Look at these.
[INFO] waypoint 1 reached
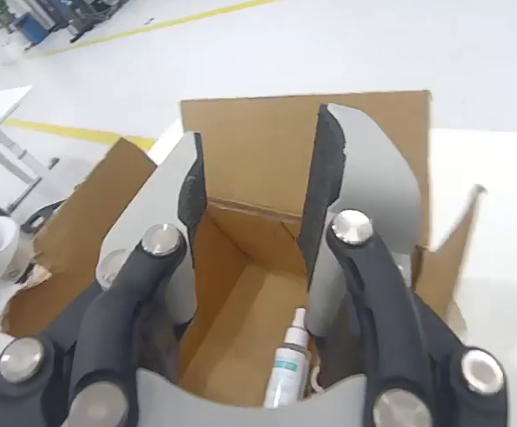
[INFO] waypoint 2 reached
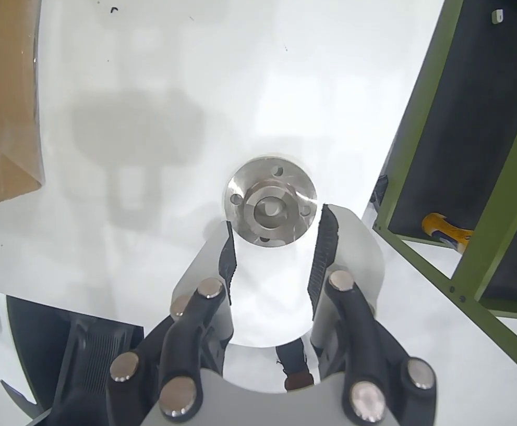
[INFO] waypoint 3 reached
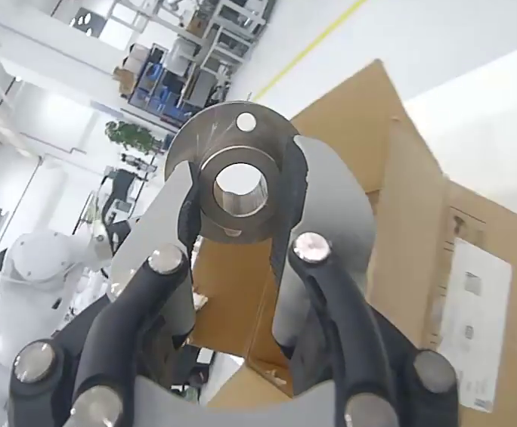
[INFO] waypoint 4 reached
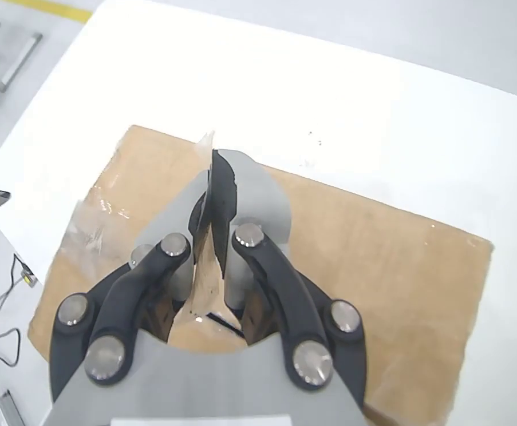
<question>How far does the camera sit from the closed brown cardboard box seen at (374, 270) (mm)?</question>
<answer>195 millimetres</answer>
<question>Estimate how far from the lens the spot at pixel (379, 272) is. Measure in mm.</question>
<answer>194 millimetres</answer>
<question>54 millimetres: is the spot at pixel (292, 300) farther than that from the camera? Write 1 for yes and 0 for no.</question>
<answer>1</answer>
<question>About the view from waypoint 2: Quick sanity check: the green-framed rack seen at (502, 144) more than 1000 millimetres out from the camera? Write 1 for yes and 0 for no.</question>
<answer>0</answer>
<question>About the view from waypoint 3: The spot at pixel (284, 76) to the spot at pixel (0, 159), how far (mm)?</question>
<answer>6438 millimetres</answer>
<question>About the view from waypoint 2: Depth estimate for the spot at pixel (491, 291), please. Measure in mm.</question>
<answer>402 millimetres</answer>
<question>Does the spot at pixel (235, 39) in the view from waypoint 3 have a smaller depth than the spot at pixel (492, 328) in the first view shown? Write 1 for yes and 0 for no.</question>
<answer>0</answer>
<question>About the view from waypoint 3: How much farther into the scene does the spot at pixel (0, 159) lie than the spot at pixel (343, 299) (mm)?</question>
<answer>6755 millimetres</answer>
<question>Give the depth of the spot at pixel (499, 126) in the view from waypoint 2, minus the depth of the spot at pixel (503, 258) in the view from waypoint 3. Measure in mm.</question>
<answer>240 millimetres</answer>
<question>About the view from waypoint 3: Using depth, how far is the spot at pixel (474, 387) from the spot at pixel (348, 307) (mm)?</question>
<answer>312 millimetres</answer>
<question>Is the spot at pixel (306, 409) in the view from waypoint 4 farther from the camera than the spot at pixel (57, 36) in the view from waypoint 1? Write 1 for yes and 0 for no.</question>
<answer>0</answer>
